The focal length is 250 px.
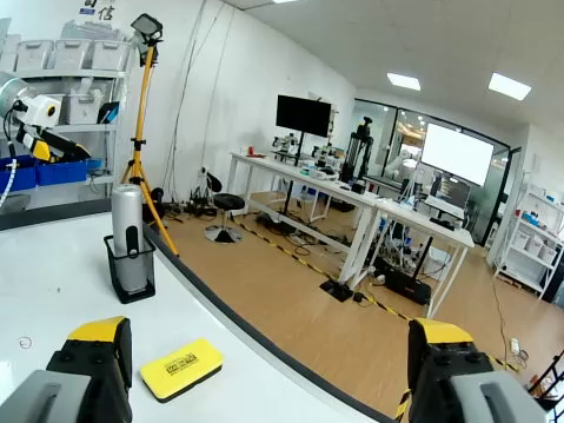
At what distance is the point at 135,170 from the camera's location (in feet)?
5.566

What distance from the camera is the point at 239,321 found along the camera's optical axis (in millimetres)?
394

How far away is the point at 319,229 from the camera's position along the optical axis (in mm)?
3161

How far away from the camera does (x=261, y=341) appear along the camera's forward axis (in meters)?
0.361

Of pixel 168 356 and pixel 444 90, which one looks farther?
pixel 444 90

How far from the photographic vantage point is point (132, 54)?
4.453 feet

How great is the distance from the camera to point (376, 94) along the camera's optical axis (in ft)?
17.023

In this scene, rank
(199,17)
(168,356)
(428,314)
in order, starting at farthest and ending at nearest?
(199,17) → (428,314) → (168,356)

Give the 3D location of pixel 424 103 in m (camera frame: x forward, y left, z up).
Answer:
(4.588, -3.265, 2.460)

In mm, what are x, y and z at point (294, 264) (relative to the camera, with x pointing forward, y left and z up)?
(2142, -115, -463)

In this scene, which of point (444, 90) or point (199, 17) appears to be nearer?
point (199, 17)

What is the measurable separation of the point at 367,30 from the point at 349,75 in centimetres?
234.4

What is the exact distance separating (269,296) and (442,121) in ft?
17.225

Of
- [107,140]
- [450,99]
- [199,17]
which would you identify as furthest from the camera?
[450,99]

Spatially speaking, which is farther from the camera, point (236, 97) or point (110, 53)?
point (236, 97)

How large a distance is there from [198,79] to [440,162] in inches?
101.40

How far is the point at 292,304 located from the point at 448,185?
157.7 centimetres

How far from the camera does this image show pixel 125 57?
51.27 inches

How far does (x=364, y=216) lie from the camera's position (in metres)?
1.775

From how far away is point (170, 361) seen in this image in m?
0.249

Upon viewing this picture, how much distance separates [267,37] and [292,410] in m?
3.823

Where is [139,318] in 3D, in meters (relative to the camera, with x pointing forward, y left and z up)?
(0.324, 0.227, -0.172)

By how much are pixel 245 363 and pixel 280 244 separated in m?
2.160
